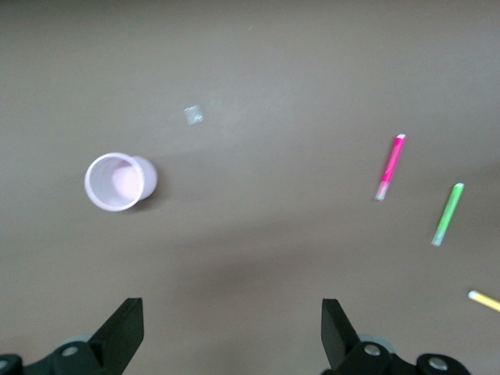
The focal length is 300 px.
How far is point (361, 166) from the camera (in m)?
0.59
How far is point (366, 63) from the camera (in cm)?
56.7
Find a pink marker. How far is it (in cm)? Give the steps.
Pixel: (400, 140)
Endpoints: (379, 200), (402, 133)
Span in pixels = √((402 − 379)² + (200 − 133)²) = 71 px
Actual span ≈ 13.6 cm
Depth = focal length × actual span / span in pixels = 300 × 13.6 / 71 = 57.5 cm
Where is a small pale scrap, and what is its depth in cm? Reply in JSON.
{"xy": [193, 113], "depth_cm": 55.8}
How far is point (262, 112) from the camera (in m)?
0.56
